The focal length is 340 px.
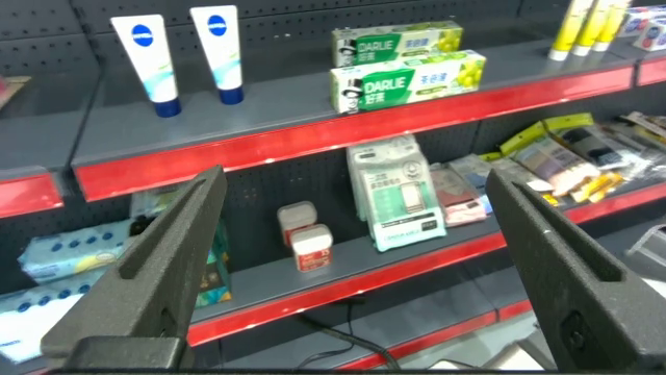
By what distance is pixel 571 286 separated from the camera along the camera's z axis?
0.083 meters

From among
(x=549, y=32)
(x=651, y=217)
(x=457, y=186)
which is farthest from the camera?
(x=651, y=217)

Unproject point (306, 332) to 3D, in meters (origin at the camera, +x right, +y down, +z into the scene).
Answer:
(-0.076, 0.439, 1.063)

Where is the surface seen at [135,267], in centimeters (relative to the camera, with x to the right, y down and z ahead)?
(-5.0, 1.9, 8.7)

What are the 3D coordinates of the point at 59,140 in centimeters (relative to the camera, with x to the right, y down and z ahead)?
(-34.9, -6.6, 43.9)

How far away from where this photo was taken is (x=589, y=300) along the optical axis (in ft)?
0.251

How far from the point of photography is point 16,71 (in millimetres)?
589

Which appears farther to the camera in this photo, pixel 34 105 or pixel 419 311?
pixel 419 311

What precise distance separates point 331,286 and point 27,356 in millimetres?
677

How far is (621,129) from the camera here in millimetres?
1050

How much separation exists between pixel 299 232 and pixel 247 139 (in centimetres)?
37.1

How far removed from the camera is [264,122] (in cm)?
45.7

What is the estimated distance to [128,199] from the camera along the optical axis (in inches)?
29.83

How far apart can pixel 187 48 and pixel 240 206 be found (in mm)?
380

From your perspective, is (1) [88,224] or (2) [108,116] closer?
(2) [108,116]

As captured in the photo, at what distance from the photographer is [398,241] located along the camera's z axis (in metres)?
0.807

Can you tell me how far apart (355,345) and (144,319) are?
107.0 centimetres

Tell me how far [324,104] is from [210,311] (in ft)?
1.774

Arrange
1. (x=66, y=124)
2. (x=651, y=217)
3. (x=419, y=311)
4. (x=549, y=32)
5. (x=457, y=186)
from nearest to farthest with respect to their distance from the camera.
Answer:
(x=66, y=124) < (x=549, y=32) < (x=457, y=186) < (x=419, y=311) < (x=651, y=217)

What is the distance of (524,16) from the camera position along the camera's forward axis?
2.621 feet

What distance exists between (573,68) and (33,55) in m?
0.916

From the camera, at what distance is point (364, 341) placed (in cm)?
103.7

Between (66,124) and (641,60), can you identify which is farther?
(641,60)
